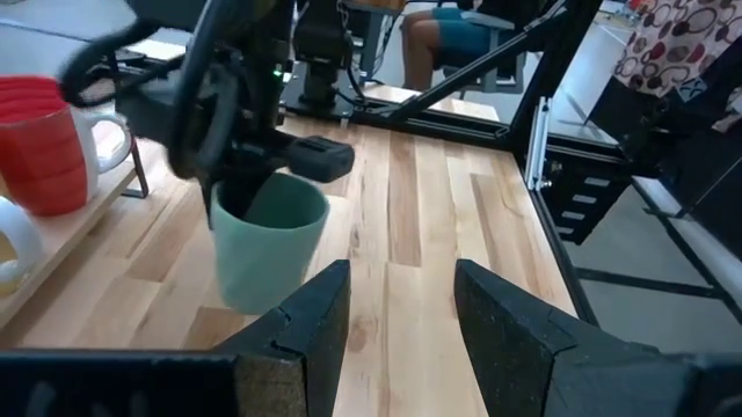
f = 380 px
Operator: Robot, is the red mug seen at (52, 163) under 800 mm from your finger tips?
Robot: Yes
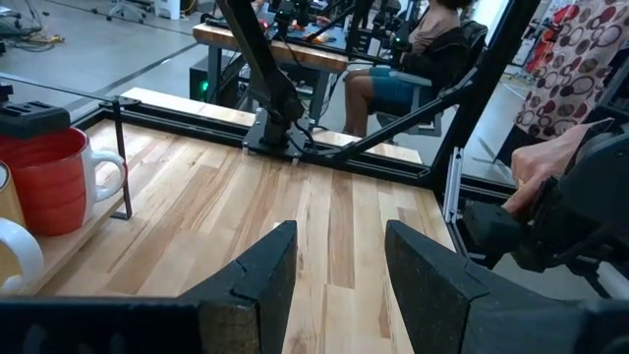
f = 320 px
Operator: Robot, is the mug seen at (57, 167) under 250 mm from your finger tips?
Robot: No
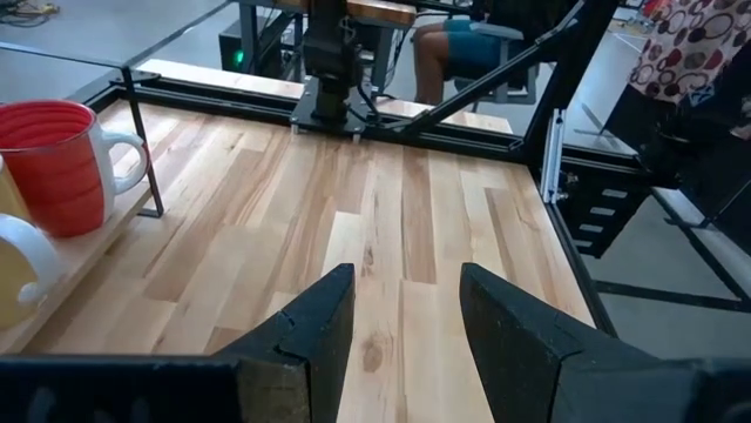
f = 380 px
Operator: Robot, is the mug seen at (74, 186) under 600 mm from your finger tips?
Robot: Yes
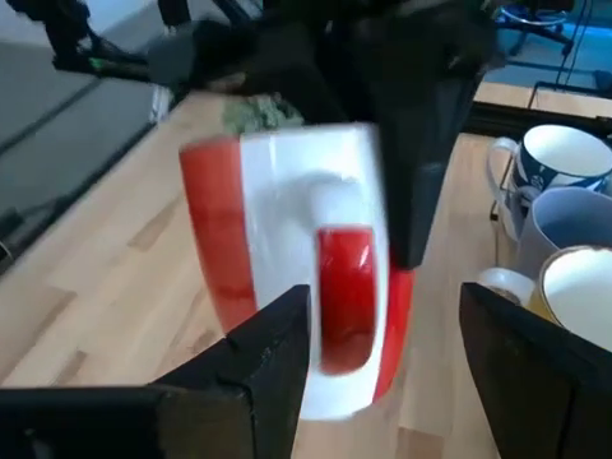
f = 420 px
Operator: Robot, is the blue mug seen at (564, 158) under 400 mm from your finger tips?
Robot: Yes
